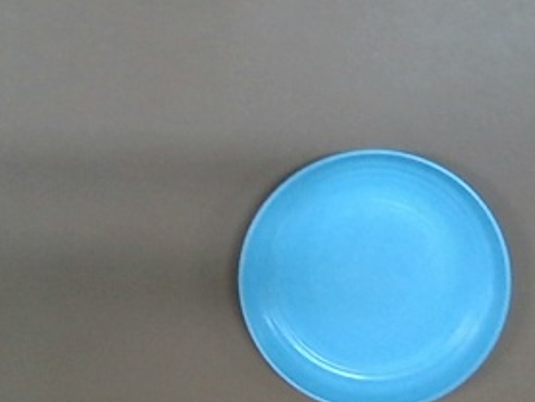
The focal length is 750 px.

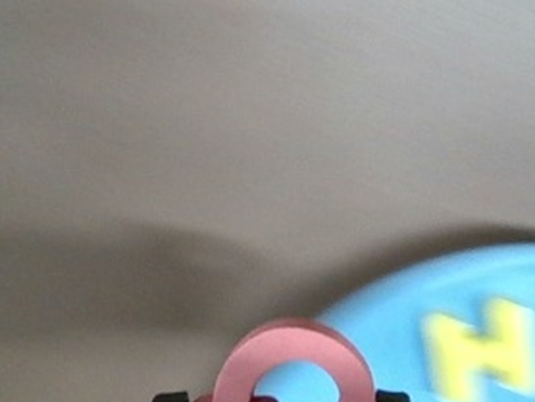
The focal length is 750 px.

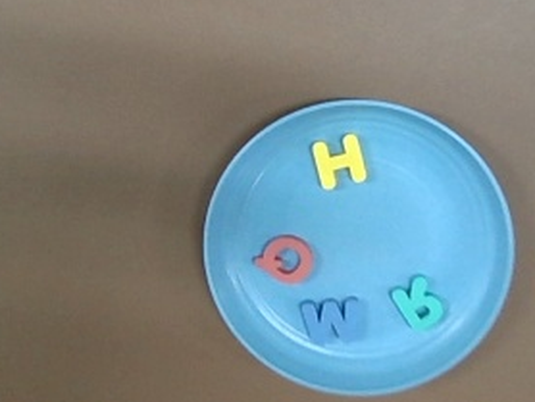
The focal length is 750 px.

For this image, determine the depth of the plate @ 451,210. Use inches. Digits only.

18.7

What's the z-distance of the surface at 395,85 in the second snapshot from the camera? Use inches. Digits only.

8.6

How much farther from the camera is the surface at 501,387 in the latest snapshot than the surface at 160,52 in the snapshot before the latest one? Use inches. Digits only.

11.5

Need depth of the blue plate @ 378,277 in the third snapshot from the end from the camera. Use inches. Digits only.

22.0

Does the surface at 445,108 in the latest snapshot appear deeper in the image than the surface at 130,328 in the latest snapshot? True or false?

false

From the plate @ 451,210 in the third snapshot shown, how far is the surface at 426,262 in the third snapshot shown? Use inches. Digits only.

1.5

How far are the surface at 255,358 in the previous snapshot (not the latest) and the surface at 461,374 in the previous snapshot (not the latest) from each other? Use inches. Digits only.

4.1

